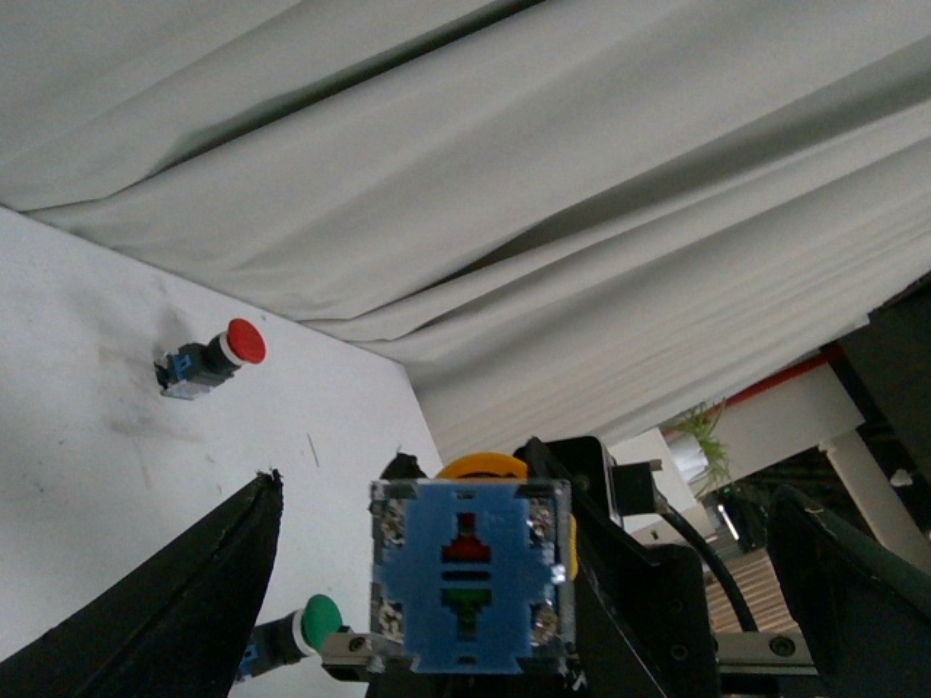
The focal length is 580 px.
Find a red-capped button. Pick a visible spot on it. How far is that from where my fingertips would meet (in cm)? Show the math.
Where the fingertips would meet: at (516, 479), depth: about 10.2 cm
Red-capped button: at (217, 351), depth: about 42.9 cm
Forward = object depth - fingertip depth = 42.9 - 10.2 = 32.7 cm
Right of the fingertips: about -19.3 cm
Down from the fingertips: about -2.6 cm
Total distance = sqrt(forward^2 + right^2 + down^2) = sqrt(32.7^2 + (-19.3)^2 + (-2.6)^2) = 38.1 cm
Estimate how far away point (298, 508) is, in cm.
53.9
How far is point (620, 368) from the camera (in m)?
1.206
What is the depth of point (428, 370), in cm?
101.3
